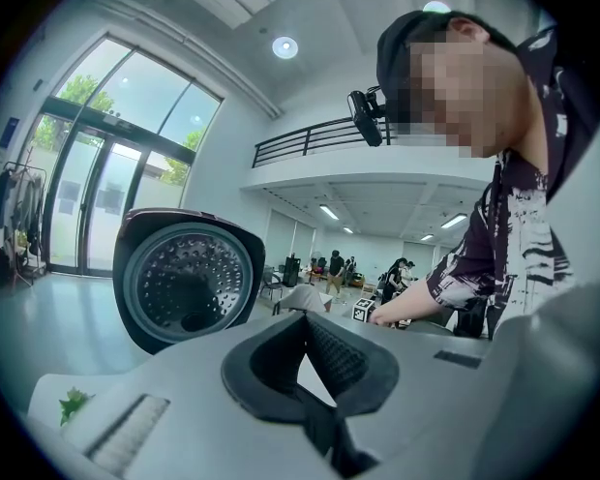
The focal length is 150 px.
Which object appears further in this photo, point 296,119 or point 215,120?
point 296,119

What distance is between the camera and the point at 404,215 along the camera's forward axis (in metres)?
3.540

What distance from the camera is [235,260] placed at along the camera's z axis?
0.887ft

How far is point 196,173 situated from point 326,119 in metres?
2.975

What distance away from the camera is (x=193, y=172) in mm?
2457

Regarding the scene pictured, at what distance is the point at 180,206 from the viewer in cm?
246.3

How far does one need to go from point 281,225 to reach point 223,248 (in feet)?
15.748

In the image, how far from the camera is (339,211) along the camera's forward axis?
453.9cm

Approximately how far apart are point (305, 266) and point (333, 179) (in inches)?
183.98

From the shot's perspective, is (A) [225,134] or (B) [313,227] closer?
(A) [225,134]

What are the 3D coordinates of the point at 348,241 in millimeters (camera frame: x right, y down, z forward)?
(2185, 64, 6349)

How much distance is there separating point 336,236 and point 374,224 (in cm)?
199.5

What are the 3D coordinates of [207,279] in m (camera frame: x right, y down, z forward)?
(-0.169, 0.072, 0.237)

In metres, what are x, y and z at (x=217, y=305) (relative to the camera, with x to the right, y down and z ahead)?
(-0.168, 0.133, 0.261)

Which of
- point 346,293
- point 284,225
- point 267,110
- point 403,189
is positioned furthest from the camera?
point 284,225

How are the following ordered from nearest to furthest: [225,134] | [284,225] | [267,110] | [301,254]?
[225,134]
[267,110]
[284,225]
[301,254]

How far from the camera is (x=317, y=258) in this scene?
6.056 meters

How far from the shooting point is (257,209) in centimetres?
395.3

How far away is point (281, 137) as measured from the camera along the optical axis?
3.045 m

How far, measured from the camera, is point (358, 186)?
2797 mm

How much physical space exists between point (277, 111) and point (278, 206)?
2.844 metres

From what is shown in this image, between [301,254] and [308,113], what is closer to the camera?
[308,113]

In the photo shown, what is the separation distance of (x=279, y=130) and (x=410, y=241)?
6309 millimetres
